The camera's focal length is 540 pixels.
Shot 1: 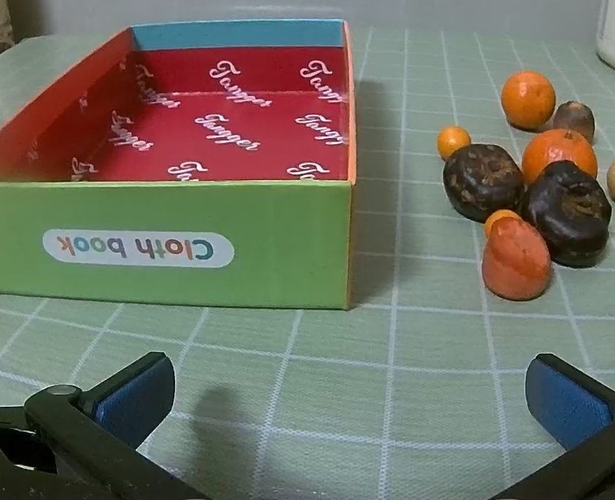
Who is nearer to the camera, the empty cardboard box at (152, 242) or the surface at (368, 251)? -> The empty cardboard box at (152, 242)
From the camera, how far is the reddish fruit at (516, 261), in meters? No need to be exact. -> Approximately 0.21 m
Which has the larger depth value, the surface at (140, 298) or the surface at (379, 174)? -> The surface at (379, 174)
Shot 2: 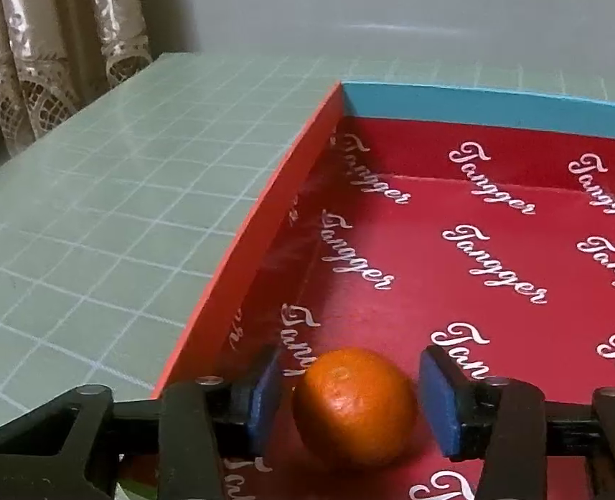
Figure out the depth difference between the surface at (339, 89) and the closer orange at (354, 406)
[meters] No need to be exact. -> Approximately 0.13 m
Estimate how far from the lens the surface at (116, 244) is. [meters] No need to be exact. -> Approximately 0.29 m
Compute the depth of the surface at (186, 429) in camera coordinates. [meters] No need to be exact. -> Approximately 0.09 m
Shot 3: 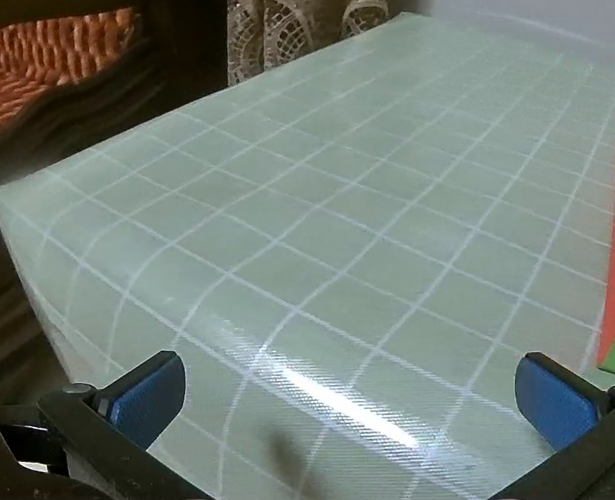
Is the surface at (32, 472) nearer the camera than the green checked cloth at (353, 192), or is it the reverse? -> The surface at (32, 472)
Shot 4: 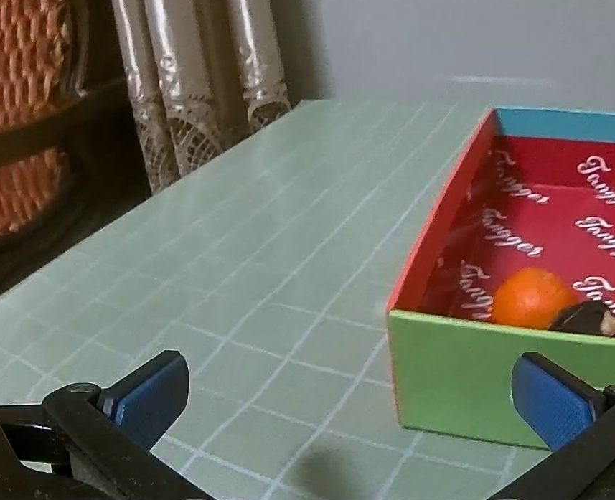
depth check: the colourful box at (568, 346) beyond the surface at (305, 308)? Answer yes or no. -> No
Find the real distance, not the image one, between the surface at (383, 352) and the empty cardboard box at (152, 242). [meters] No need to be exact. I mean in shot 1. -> Approximately 0.09 m
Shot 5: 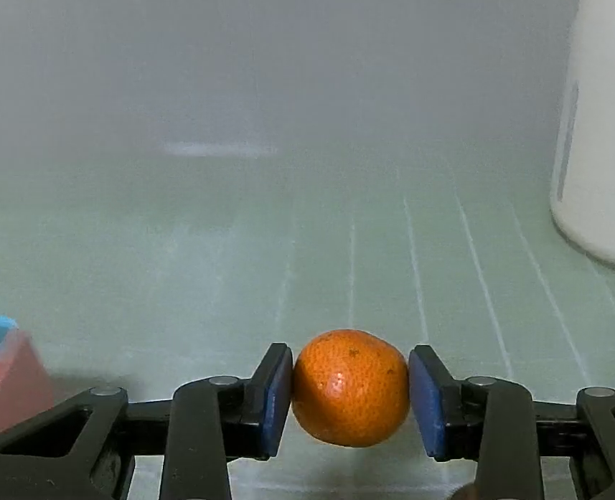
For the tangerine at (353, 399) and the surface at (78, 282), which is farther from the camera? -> The surface at (78, 282)
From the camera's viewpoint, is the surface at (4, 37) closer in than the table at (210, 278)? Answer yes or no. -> No
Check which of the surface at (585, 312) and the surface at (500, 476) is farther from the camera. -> The surface at (585, 312)
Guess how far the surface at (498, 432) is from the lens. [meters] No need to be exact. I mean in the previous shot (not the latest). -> Approximately 0.18 m
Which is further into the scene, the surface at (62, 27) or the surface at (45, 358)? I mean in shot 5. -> The surface at (62, 27)
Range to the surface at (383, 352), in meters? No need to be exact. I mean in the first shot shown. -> Approximately 0.19 m
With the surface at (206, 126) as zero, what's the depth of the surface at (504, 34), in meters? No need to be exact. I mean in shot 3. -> Approximately 0.27 m
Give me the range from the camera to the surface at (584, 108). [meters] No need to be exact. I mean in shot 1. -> Approximately 0.32 m
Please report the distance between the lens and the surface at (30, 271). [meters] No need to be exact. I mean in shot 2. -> Approximately 0.27 m
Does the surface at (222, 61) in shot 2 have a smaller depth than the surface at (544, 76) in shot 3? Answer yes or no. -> No
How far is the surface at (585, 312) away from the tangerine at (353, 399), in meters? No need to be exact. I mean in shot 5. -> Approximately 0.18 m
